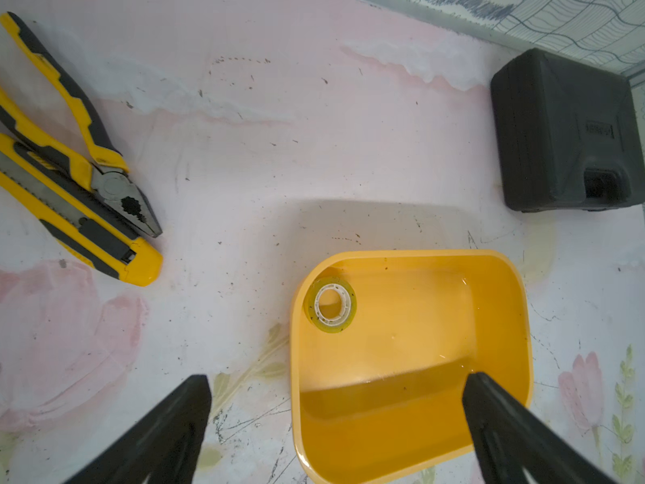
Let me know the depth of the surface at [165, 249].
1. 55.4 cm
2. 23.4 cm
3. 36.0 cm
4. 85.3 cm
2.
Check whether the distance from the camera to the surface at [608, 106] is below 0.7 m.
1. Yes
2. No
1.
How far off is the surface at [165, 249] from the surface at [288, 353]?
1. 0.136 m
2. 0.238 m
1.
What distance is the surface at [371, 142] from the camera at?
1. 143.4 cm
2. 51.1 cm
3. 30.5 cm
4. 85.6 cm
3.
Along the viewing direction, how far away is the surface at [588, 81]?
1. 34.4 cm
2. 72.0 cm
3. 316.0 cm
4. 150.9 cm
1.
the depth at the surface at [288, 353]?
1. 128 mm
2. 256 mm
2.
